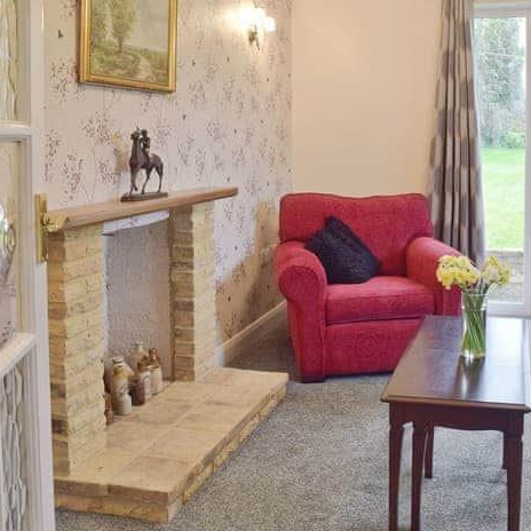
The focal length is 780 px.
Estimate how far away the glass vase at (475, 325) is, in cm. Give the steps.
Edge pixels: (473, 292), (473, 360)
Actual size ≈ 23.4 cm
Size in pixels = 360 - 292 = 68 px
Distance = focal length × actual size / size in pixels = 780 × 23.4 / 68 = 268.4 cm
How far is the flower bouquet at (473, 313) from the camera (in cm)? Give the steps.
Edge pixels: (466, 256), (466, 358)
Actual size ≈ 35.1 cm
Size in pixels = 358 - 256 = 102 px
Distance = focal length × actual size / size in pixels = 780 × 35.1 / 102 = 268.4 cm
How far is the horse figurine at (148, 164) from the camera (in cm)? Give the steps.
Edge pixels: (143, 129), (143, 194)
Actual size ≈ 25.6 cm
Size in pixels = 194 - 129 = 65 px
Distance = focal length × actual size / size in pixels = 780 × 25.6 / 65 = 307.2 cm
